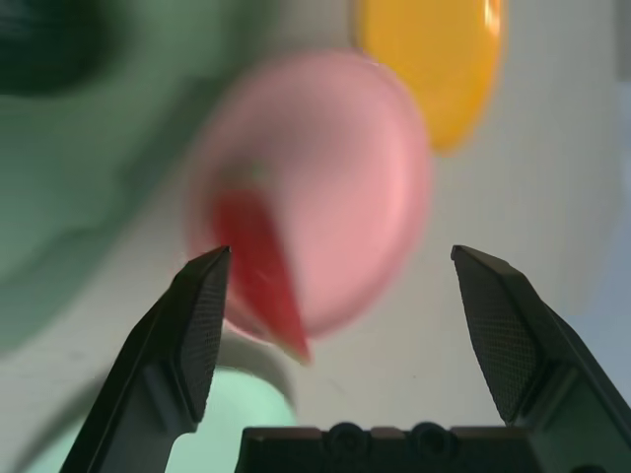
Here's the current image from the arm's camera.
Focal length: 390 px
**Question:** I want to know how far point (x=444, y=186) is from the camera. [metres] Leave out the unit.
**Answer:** 0.364

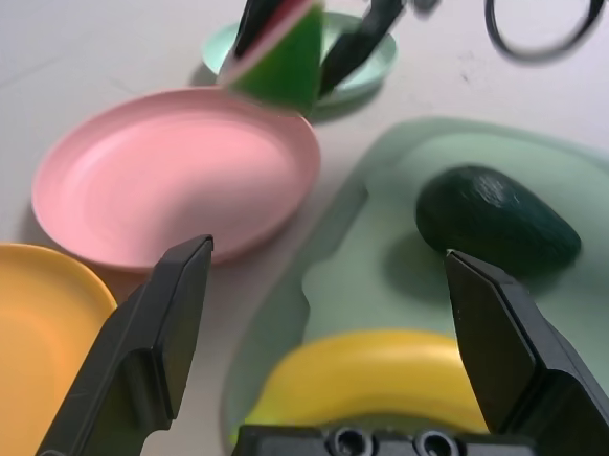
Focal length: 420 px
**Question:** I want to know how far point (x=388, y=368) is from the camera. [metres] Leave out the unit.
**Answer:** 0.178

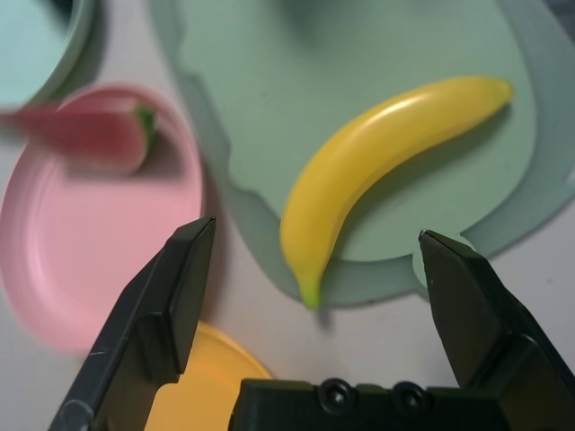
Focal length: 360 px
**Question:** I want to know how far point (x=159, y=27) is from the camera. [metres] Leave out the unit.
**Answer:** 0.302

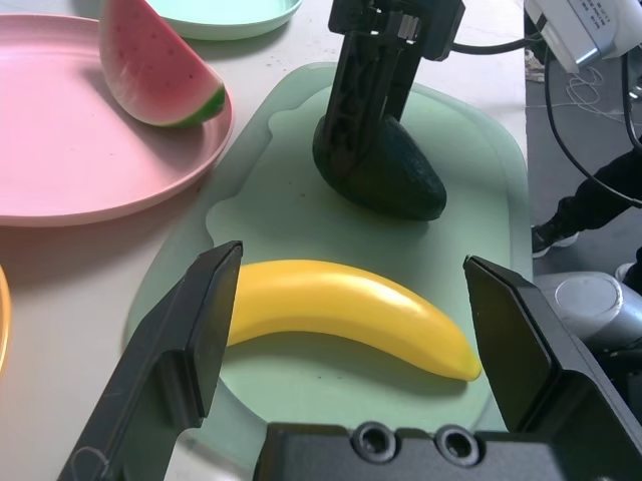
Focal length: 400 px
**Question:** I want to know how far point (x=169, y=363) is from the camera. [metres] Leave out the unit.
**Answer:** 0.078

